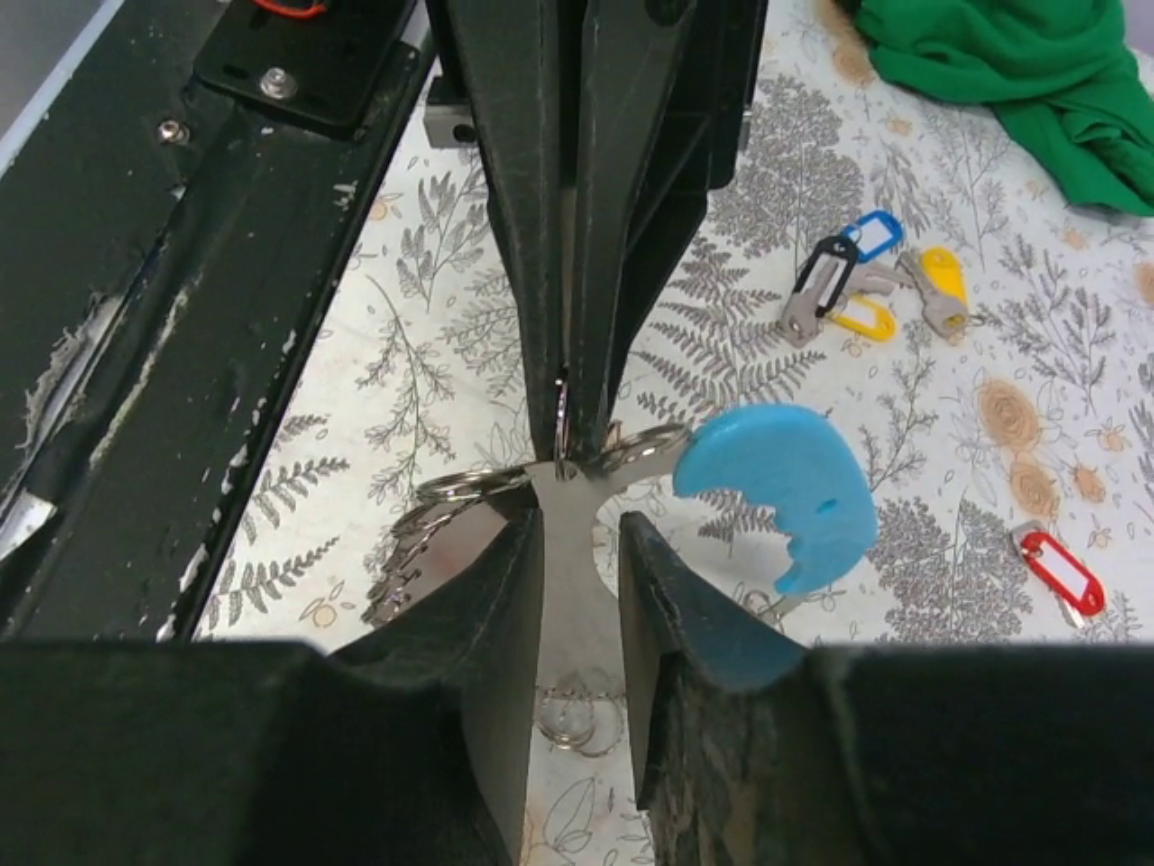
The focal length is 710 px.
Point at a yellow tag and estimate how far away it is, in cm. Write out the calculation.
Location: (940, 262)
Edge pixels: (928, 249), (967, 301)
Span in the image = √((967 - 928)² + (301 - 249)²) = 65 px
Actual span ≈ 3.6 cm
Depth = focal length · actual span / span in the image = 710 · 3.6 / 65 = 39.3 cm
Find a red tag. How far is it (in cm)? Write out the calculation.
Location: (1048, 558)
Edge pixels: (1025, 537), (1101, 608)
Span in the image = √((1101 - 1025)² + (608 - 537)²) = 104 px
Actual span ≈ 5.0 cm
Depth = focal length · actual span / span in the image = 710 · 5.0 / 104 = 34.1 cm
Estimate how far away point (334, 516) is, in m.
0.257
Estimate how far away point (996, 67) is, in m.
0.432
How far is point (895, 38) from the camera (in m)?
0.427
